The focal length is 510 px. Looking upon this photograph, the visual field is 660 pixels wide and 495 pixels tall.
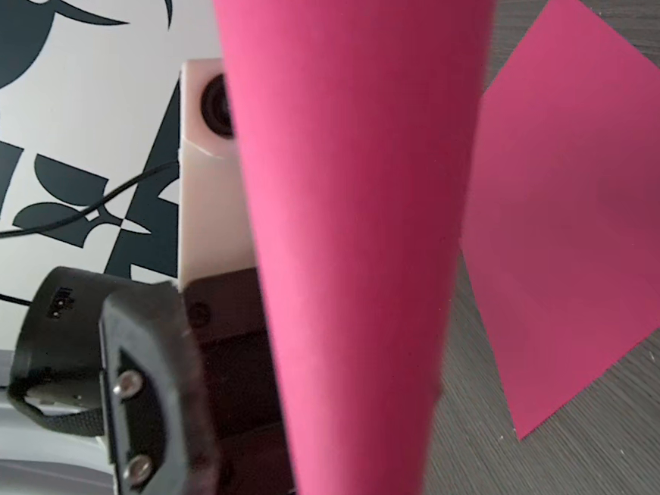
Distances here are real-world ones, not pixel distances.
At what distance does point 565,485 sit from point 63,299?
28.4cm

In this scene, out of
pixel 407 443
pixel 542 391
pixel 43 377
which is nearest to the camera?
pixel 407 443

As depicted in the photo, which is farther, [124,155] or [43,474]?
[124,155]

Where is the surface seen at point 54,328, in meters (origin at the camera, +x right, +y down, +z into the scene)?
(-0.120, 0.031, 0.245)

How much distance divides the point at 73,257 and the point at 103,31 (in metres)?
0.28

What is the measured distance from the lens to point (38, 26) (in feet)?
1.98

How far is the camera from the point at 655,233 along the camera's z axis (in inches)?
11.02

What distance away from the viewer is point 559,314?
0.34 meters

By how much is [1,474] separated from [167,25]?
460 mm

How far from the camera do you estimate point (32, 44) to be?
0.61 meters

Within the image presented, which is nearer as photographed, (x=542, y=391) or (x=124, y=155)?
(x=542, y=391)

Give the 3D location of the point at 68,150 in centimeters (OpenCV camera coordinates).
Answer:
(-32.5, -11.8, 66.5)

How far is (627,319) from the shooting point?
0.942ft

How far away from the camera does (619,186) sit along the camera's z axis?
0.31 metres

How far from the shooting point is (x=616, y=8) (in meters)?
0.35

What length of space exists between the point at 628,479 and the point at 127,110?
0.63 m

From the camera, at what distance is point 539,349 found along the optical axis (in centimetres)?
34.5

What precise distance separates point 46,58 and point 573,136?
595mm

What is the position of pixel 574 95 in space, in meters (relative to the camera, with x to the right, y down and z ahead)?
(0.193, -0.112, 0.373)

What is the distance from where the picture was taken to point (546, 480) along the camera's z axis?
317 millimetres

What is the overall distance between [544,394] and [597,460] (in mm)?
53

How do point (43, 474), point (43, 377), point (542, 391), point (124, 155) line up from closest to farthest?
1. point (43, 377)
2. point (542, 391)
3. point (43, 474)
4. point (124, 155)
